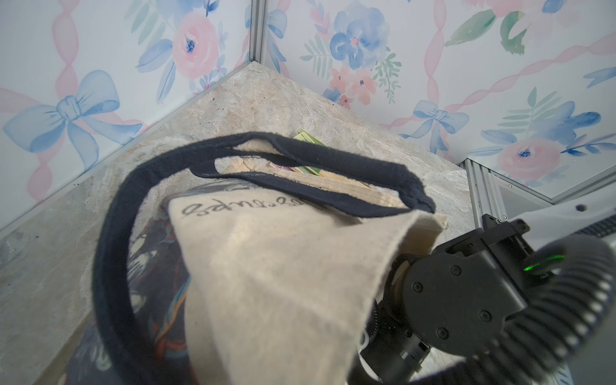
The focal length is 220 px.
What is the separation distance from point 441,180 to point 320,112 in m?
0.358

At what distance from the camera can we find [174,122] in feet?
1.391

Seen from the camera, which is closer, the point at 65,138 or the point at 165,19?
the point at 65,138

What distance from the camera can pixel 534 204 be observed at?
61.1 cm

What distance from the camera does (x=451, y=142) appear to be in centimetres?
63.7

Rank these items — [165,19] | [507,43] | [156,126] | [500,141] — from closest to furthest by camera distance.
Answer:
[165,19], [156,126], [507,43], [500,141]

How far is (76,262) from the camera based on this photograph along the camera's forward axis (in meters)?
0.267

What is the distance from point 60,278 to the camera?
25.4 centimetres

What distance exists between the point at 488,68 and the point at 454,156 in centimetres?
23.2

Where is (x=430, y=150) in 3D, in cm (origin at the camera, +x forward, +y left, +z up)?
(67.2, -39.4, 13.3)

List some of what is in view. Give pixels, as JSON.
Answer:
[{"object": "navy strap", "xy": [109, 266]}]

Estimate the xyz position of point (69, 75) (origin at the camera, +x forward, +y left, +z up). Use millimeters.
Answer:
(281, 308, 148)

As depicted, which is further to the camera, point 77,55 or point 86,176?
point 86,176

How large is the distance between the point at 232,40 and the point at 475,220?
2.384 feet

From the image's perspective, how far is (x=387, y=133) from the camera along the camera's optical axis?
613mm

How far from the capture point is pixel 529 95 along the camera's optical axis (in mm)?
506

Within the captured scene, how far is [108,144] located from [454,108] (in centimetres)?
77.5

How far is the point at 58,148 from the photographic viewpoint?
0.980 ft
